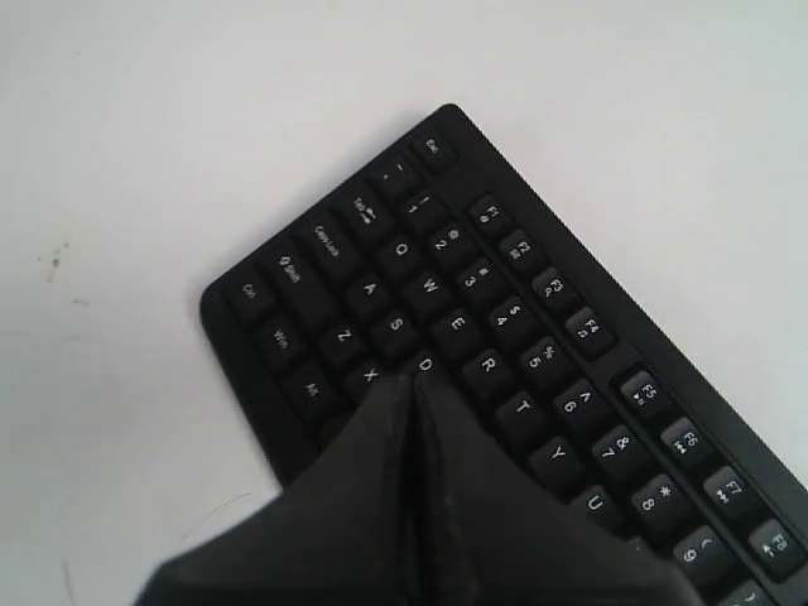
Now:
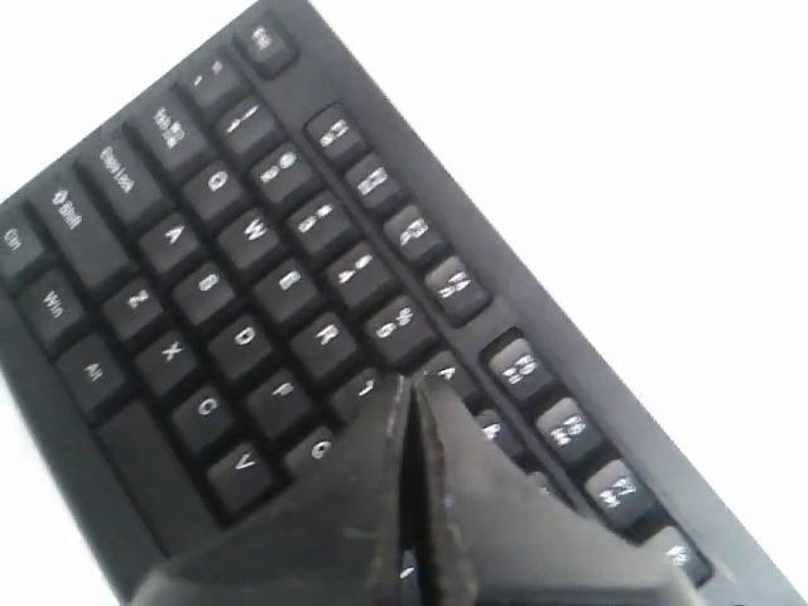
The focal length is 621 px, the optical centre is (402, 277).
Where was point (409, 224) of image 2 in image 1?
[551, 281]
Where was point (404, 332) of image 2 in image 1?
[549, 364]
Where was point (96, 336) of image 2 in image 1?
[314, 363]
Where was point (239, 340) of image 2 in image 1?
[422, 366]
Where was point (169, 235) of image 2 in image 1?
[367, 288]
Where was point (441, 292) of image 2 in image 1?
[579, 333]
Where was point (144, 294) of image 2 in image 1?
[348, 332]
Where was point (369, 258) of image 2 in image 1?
[519, 307]
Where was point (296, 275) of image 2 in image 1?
[463, 320]
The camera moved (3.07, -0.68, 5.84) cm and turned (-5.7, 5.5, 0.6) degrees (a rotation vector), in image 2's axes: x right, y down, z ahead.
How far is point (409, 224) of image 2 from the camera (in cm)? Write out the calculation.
In image 1: (551, 281)
Lens distortion: small
With the camera's turn undone = (551, 281) rotated by (5.7, -5.5, -0.6) degrees = (489, 218)
Disparity in x = 489 − 409 = 80 px
Pixels from centre = 489 − 402 = 87 px
Depth = (focal length × move right − pixels from centre × move ahead) ÷ disparity = (621 × 3.07 − 87 × 5.84) ÷ 80 = (1906.47 − 508.08) ÷ 80 = 1398.39 ÷ 80 = 17.5 cm
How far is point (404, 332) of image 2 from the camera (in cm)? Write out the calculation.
In image 1: (549, 364)
Lens distortion: small
With the camera's turn undone = (549, 364) rotated by (5.7, -5.5, -0.6) degrees = (487, 299)
Disparity in x = 487 − 404 = 83 px
Pixels from centre = 487 − 402 = 85 px
Depth = (focal length × move right − pixels from centre × move ahead) ÷ disparity = (621 × 3.07 − 85 × 5.84) ÷ 83 = (1906.47 − 496.4) ÷ 83 = 1410.07 ÷ 83 = 17.0 cm
